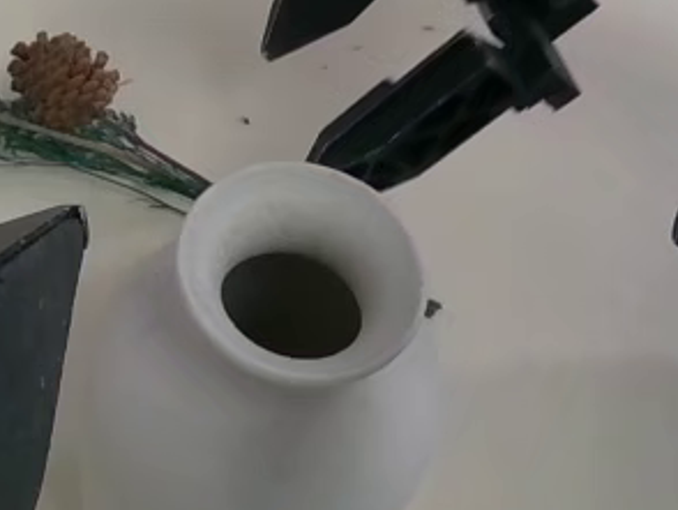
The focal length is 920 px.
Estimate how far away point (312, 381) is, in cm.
15.9
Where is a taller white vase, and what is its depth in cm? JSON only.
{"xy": [261, 428], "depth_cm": 17.1}
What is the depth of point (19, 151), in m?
0.340
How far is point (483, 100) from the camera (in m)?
0.250
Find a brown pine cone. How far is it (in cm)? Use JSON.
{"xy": [63, 81], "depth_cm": 33.5}
